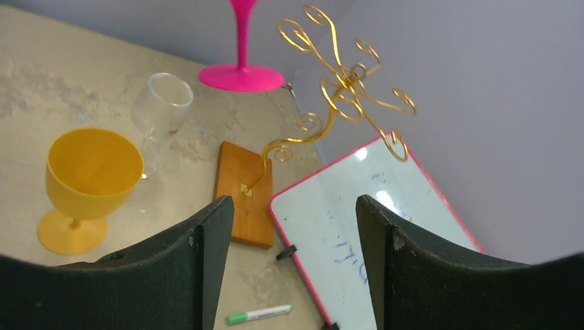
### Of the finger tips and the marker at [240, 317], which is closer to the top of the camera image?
The finger tips

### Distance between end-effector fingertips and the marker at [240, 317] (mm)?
382 mm

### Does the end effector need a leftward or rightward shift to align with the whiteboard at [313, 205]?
Right

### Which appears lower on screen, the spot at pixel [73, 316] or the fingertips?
The spot at pixel [73, 316]

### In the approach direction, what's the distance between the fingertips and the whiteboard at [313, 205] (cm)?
22.5 cm

